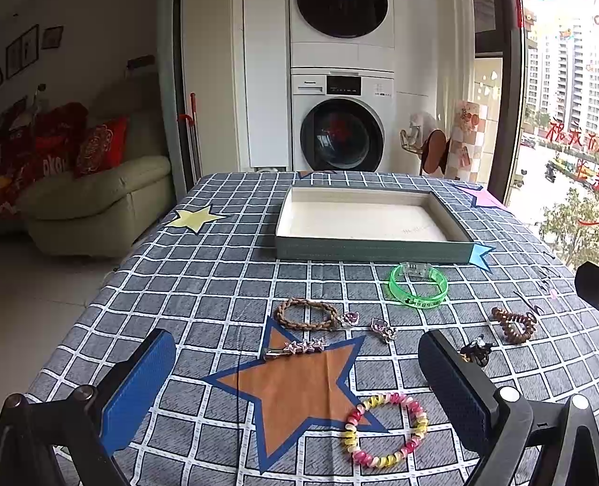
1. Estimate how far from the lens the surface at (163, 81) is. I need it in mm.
around 1189 millimeters
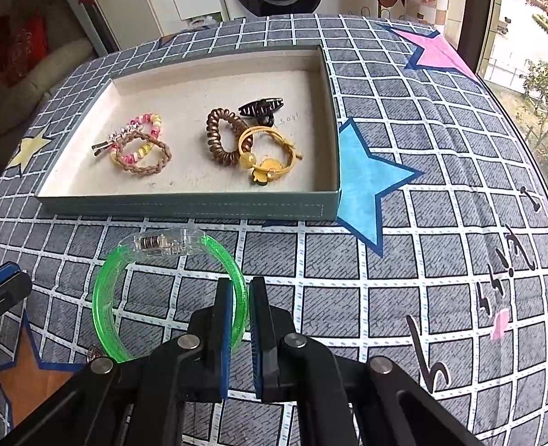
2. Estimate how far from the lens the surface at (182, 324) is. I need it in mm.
around 175 millimeters
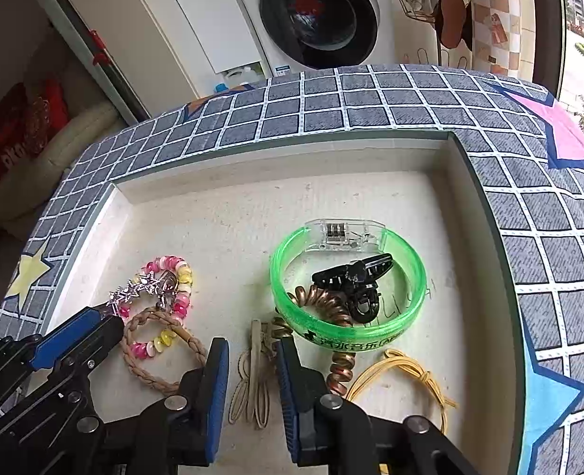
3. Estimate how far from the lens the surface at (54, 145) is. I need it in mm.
around 792 millimeters
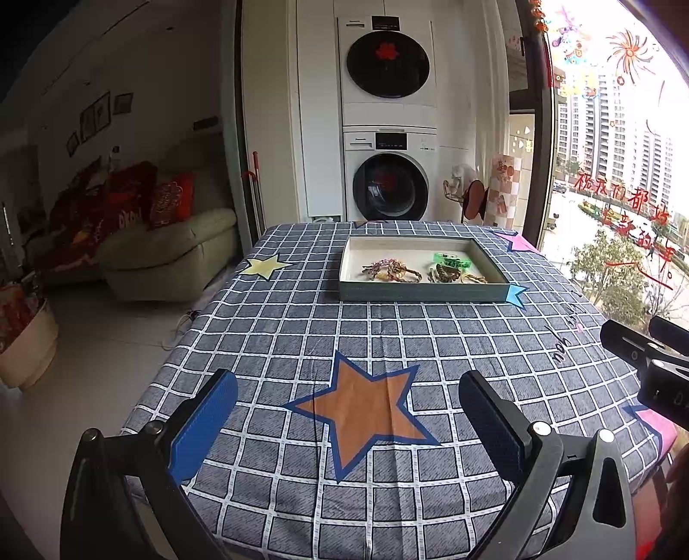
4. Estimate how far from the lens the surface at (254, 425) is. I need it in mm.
around 240 millimeters
